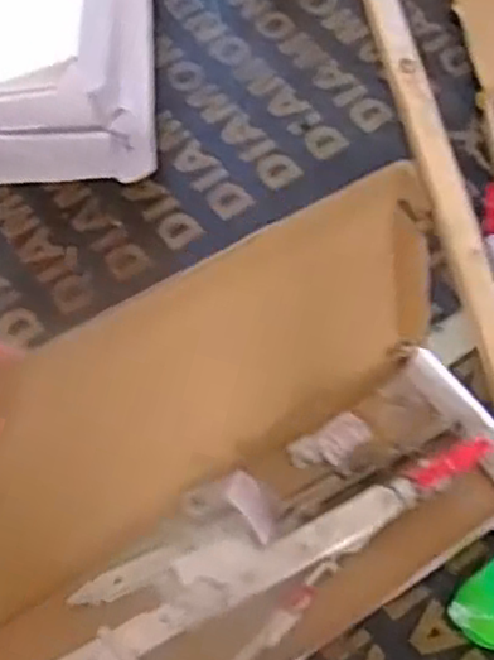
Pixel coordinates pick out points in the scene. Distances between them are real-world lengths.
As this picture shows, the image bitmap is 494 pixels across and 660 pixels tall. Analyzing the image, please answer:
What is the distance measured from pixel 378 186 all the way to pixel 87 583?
325 millimetres

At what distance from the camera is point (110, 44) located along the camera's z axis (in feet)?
2.304

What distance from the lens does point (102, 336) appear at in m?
0.524

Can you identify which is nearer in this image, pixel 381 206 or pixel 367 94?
pixel 381 206

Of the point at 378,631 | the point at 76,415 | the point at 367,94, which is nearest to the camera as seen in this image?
the point at 76,415

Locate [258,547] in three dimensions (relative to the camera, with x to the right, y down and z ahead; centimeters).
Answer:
(0.7, 14.7, 61.2)

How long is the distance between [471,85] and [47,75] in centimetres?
40.3

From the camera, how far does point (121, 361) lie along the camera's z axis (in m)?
0.550

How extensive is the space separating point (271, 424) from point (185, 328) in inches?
5.23

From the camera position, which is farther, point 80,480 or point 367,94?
point 367,94

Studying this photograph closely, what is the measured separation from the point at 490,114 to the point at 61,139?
0.368 metres

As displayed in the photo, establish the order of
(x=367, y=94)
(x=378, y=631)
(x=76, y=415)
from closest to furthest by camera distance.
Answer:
(x=76, y=415) < (x=378, y=631) < (x=367, y=94)

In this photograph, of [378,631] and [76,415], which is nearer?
[76,415]

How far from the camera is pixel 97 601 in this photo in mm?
599

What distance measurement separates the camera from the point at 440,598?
0.638 m

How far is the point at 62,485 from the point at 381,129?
0.459 metres

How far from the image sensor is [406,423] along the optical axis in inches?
26.91

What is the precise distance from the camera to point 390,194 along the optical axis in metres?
0.596

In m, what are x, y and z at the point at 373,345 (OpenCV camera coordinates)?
(0.091, 0.012, 0.677)

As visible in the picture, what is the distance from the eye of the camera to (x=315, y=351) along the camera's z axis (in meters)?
0.654

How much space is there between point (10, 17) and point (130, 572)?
430mm

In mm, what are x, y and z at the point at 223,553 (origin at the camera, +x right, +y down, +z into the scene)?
(-16, 152, 612)

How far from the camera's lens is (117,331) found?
1.737 feet
